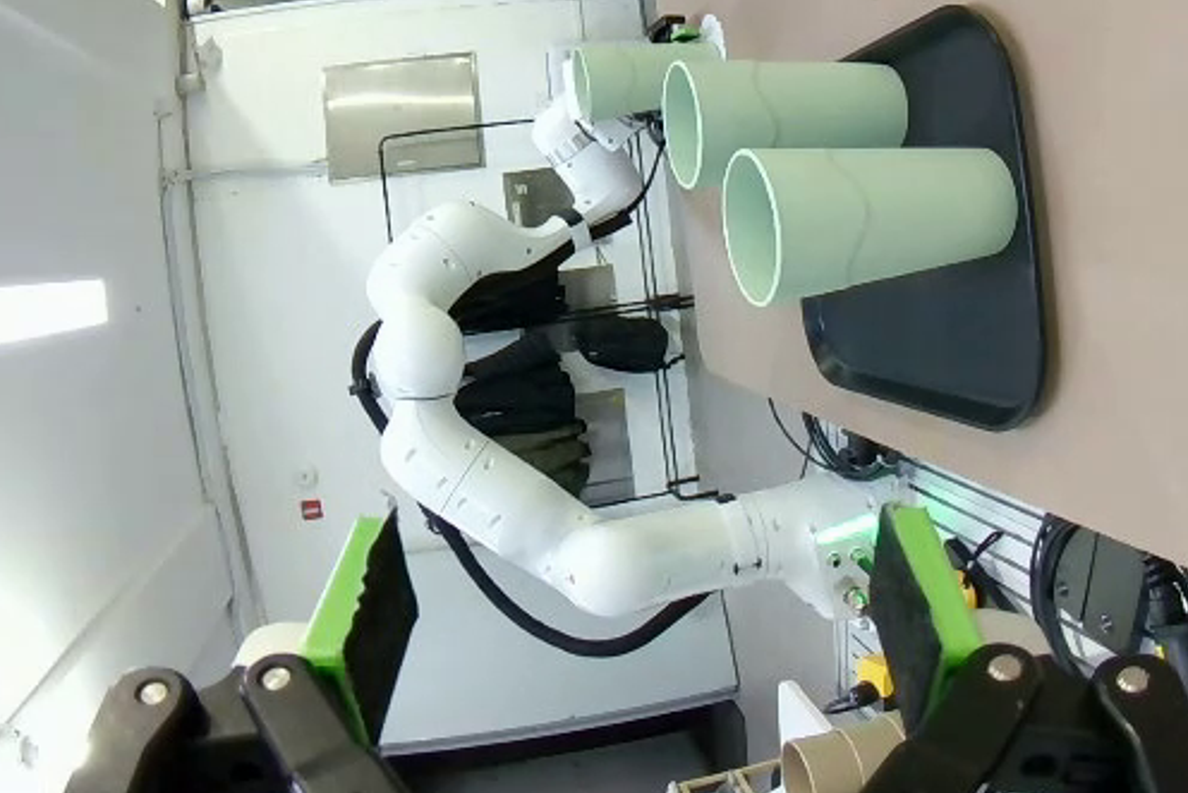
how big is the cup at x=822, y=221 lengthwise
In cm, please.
I make the cup at x=822, y=221 about 17.2cm.
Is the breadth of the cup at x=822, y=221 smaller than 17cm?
Yes
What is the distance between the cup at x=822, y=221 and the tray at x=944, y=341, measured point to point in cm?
My estimate is 19.8cm.
